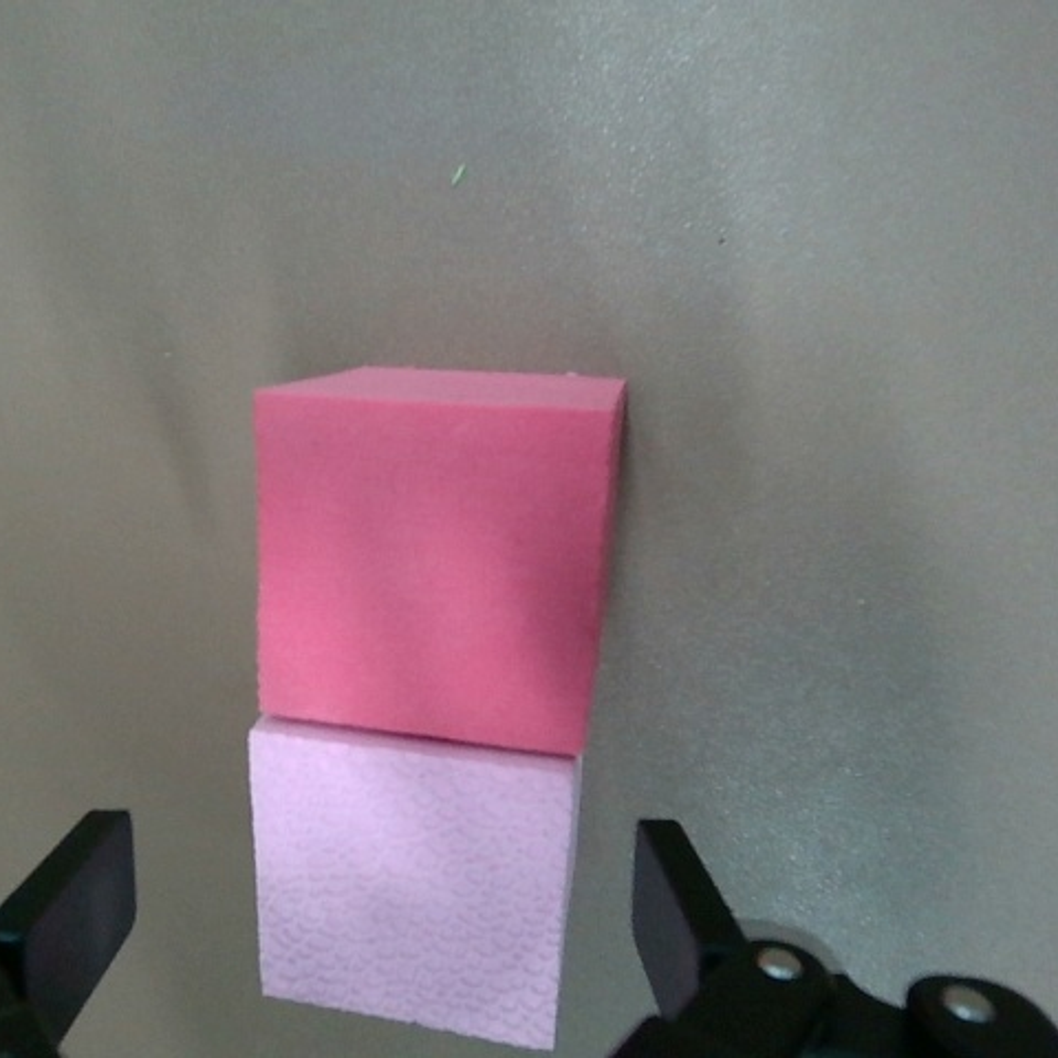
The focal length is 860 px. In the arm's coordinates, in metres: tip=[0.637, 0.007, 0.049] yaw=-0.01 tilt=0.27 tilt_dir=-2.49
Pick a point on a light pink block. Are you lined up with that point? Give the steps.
Light pink block: at (417, 884)
Spot straight below the gripper: (385, 861)
Offset right in the picture ≈ 0.007 m
Offset up in the picture ≈ 0.000 m
Picture right, in the arm's axes = (cos(yaw), sin(yaw)) = (cos(-0.01), sin(-0.01)) = (1.000, -0.010)
Picture up, in the arm's axes = (-sin(yaw), cos(yaw)) = (0.010, 1.000)
Move = offset right * picture right + offset up * picture up = 0.007 * (1.000, -0.010) + 0.000 * (0.010, 1.000) = (0.007, 0.000) m
Goal = tip + move = (0.637, 0.007) + (0.007, 0.000) = (0.644, 0.007) m
Distance to move = sqrt(0.007^2 + 0.000^2) = 0.007 m
Lined up (within 0.02 m)? 0.007 < 0.02, so yes
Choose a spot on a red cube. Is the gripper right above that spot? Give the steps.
Red cube: at (437, 549)
Spot straight below the gripper: (385, 861)
Offset right in the picture ≈ 0.012 m
Offset up in the picture ≈ 0.064 m
Picture right, in the arm's axes = (cos(yaw), sin(yaw)) = (cos(-0.01), sin(-0.01)) = (1.000, -0.010)
Picture up, in the arm's axes = (-sin(yaw), cos(yaw)) = (0.010, 1.000)
Move = offset right * picture right + offset up * picture up = 0.012 * (1.000, -0.010) + 0.064 * (0.010, 1.000) = (0.013, 0.064) m
Goal = tip + move = (0.637, 0.007) + (0.013, 0.064) = (0.650, 0.071) m
Distance to move = sqrt(0.013^2 + 0.064^2) = 0.065 m
Lined up (within 0.02 m)? 0.065 >= 0.02, so no
